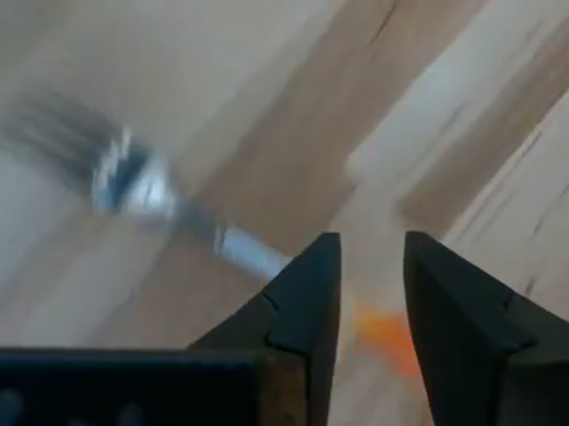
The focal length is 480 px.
[request] How far left or right, up or down, and forward or back must the fingertips move to reach the fork at (85, 147)?
A) 93 mm to the left; 8 mm up; 56 mm forward
B) 93 mm to the right; 8 mm up; 56 mm forward
[reply] A
